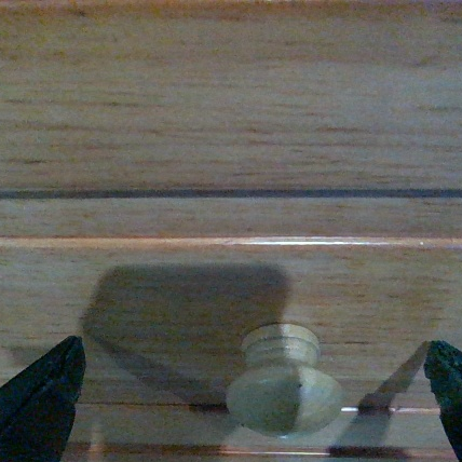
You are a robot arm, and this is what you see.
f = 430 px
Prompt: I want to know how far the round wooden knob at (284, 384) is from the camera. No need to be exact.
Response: Looks like 8 cm.

